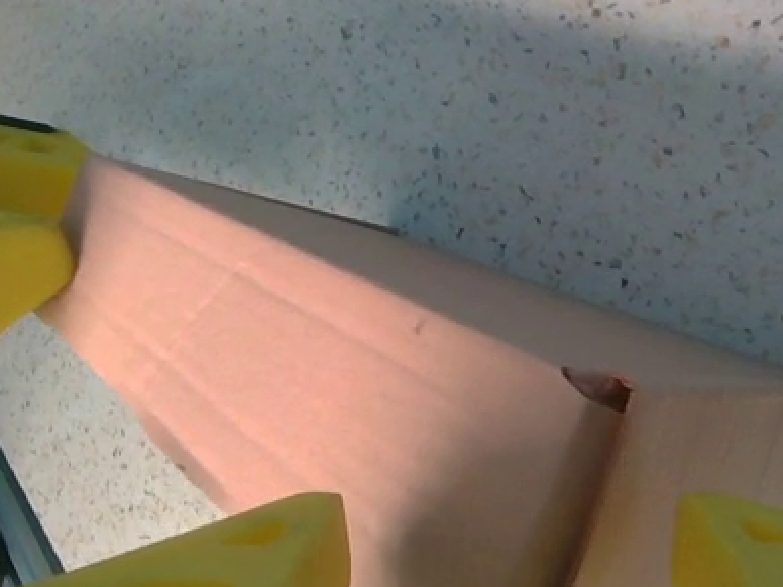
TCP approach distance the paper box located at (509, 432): 0.5 centimeters
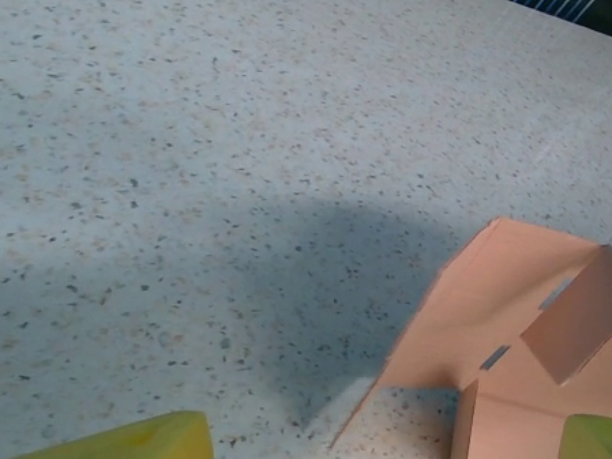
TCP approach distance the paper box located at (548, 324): 8.5 centimeters
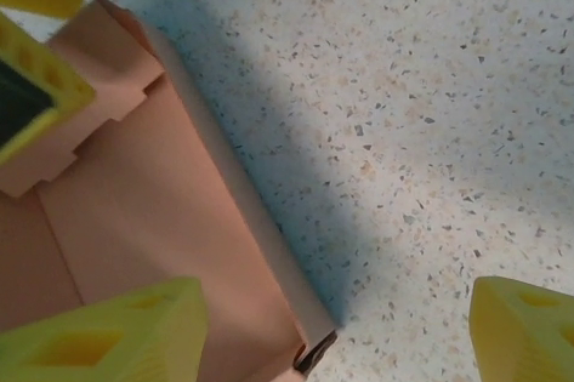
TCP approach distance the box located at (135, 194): 11.1 centimeters
